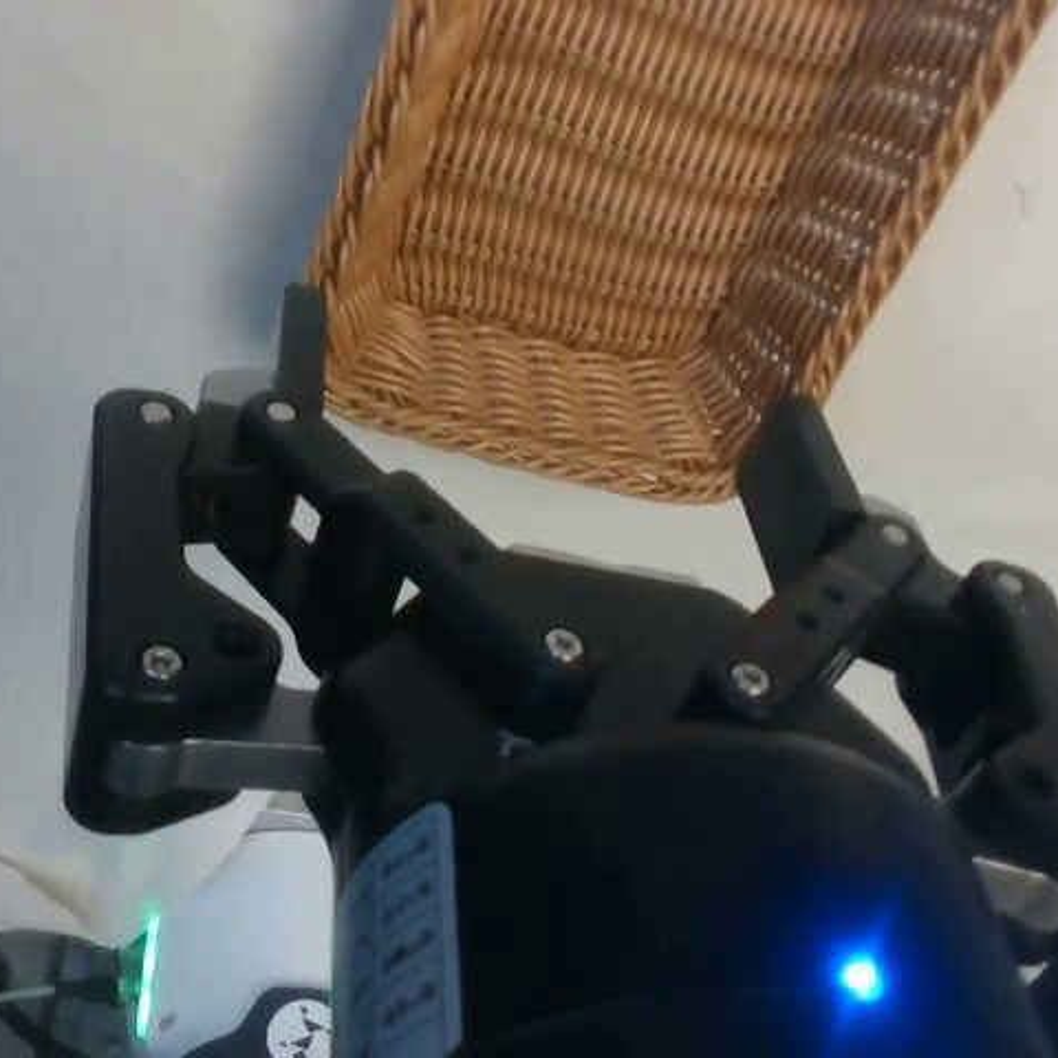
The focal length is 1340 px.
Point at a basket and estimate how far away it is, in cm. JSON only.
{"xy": [635, 201], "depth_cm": 49.3}
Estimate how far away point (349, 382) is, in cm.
48.8
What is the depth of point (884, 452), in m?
0.58
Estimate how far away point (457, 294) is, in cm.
51.6
